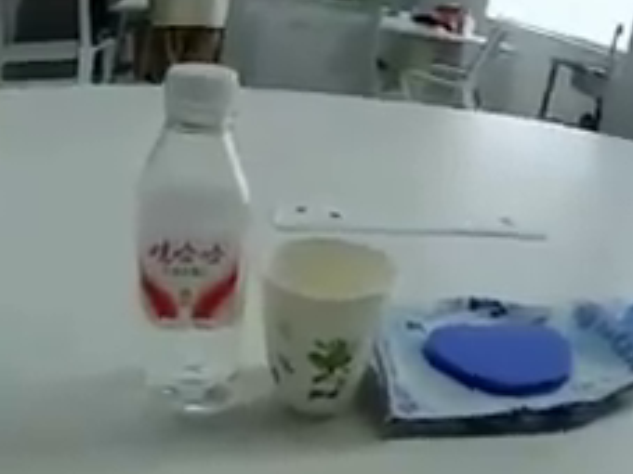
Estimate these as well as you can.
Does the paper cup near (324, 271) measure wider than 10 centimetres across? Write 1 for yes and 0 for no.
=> 0
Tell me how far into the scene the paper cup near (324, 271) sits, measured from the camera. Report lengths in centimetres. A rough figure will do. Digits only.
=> 33
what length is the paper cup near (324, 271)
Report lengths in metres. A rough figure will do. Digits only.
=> 0.10
